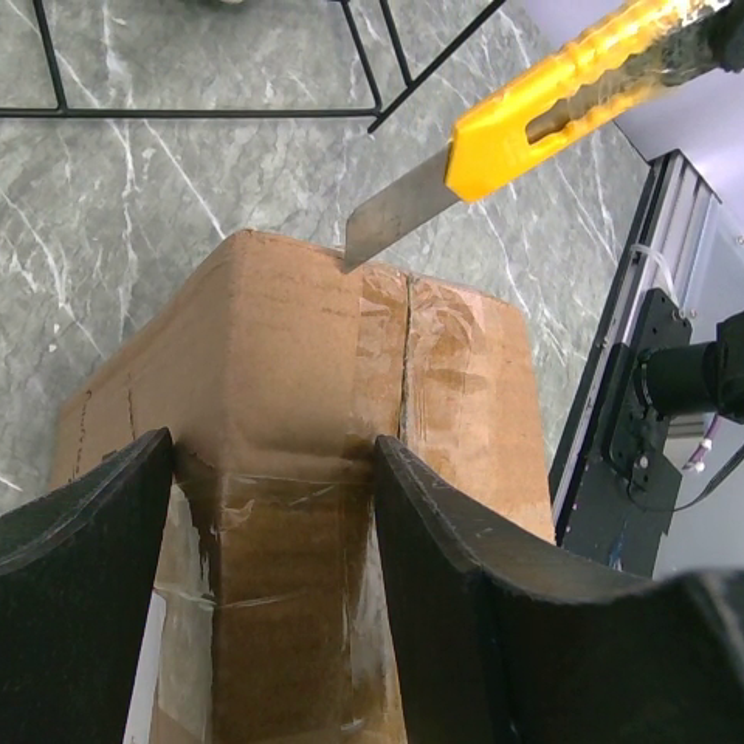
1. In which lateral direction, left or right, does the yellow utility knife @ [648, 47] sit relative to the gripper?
From the hand's current position, the yellow utility knife @ [648, 47] is to the right.
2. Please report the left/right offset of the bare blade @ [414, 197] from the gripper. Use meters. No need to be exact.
Laterally, the bare blade @ [414, 197] lies away from the gripper tips by 0.03 meters to the right.
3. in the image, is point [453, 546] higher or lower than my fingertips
In the image, point [453, 546] appears lower than the fingertips.
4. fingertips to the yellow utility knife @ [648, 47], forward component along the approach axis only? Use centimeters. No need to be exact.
Along the gripper's pointing direction, the yellow utility knife @ [648, 47] lies ahead of the fingertips by 4 centimeters.
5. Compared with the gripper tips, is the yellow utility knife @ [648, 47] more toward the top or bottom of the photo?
The yellow utility knife @ [648, 47] is nearer the top of the photo than the gripper tips.
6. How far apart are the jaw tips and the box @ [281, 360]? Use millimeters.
From the fingertips, the distance to the box @ [281, 360] comes to 26 millimeters.
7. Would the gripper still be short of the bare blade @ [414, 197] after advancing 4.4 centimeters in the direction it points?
no
